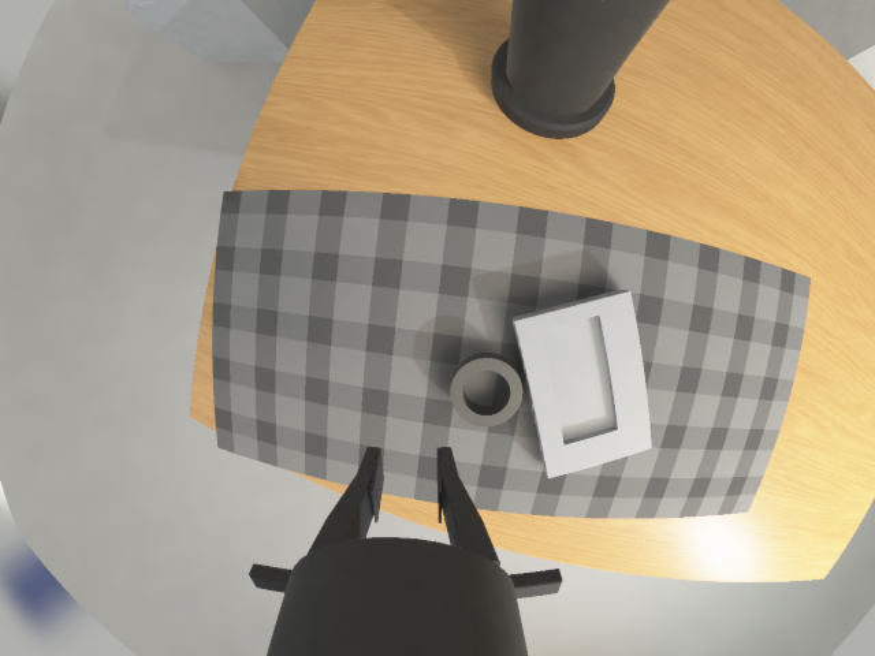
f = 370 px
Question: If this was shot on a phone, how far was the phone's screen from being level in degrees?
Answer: 10

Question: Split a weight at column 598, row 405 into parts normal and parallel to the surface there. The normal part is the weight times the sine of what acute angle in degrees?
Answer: 90

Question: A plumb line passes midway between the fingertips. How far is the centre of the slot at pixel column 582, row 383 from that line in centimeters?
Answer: 10.1

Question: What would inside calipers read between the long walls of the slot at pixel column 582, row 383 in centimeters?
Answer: 4.1

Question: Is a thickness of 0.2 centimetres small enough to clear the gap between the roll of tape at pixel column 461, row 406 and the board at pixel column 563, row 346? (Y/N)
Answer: Y

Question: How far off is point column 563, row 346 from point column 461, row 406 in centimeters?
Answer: 8.0

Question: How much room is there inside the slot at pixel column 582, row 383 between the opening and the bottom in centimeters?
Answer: 0.7

